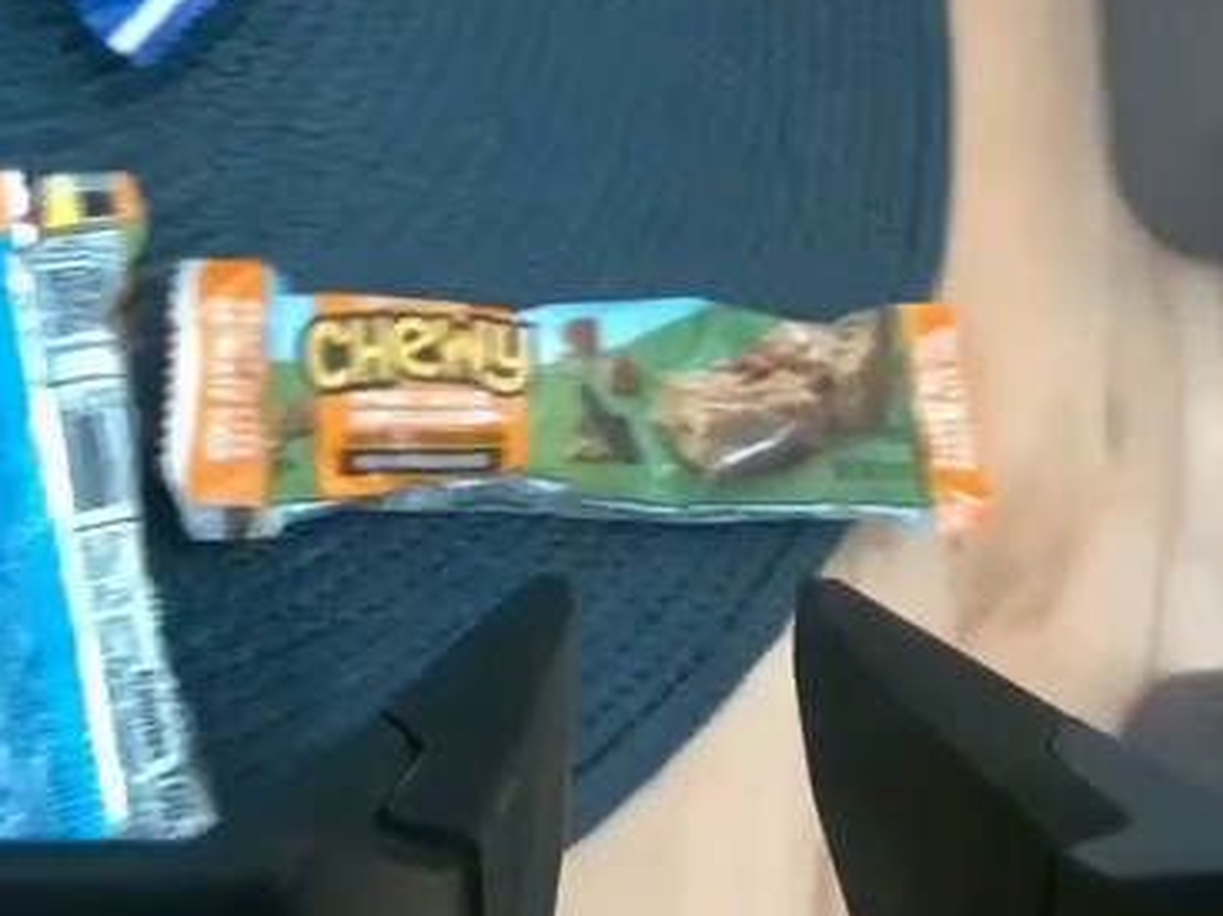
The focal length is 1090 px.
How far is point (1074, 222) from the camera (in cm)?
23.1
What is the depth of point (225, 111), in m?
0.173
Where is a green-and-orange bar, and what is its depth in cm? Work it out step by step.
Pixel: (566, 409)
Edge pixels: (175, 399), (930, 399)
Apparent size = 930 - 175 = 755 px
Physical size: about 12.4 cm
Depth = focal length * physical size / apparent size = 1090 * 12.4 / 755 = 17.9 cm
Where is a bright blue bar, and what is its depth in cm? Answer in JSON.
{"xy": [15, 546], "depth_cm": 13.4}
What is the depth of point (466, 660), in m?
0.085
